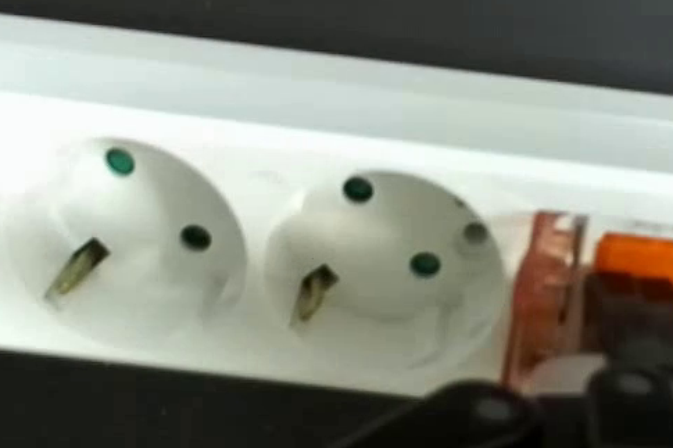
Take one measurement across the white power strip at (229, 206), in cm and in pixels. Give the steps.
True size ≈ 6.0 cm
Edge pixels: (210, 370), (248, 45)
Apparent size = √((248 − 210)² + (370 − 45)²) = 327 px
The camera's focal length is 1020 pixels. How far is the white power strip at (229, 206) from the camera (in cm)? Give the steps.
Depth = focal length × true size ÷ apparent size = 1020 × 6.0 ÷ 327 = 18.7 cm
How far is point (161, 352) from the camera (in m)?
0.18
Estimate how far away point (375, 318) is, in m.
0.19
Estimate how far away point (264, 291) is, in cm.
17.9
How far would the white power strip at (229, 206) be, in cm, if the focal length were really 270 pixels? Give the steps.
Depth = focal length × true size ÷ apparent size = 270 × 6.0 ÷ 327 = 5.0 cm
